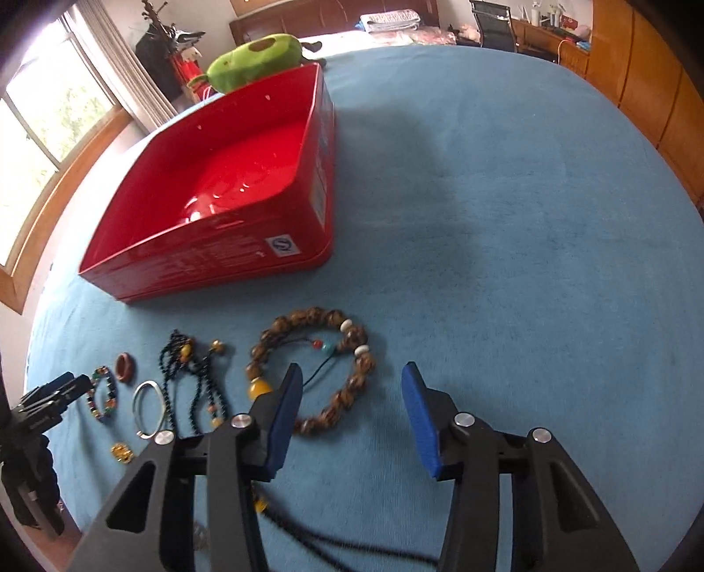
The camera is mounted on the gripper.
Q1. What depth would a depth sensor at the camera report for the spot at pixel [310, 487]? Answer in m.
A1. 0.125

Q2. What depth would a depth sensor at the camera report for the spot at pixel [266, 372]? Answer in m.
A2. 0.158

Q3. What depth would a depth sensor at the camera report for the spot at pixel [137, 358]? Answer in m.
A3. 0.186

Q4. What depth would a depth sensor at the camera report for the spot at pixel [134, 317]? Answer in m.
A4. 0.206

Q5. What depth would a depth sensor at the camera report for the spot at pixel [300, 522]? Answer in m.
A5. 0.117

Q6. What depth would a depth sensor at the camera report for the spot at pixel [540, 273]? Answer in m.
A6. 0.145

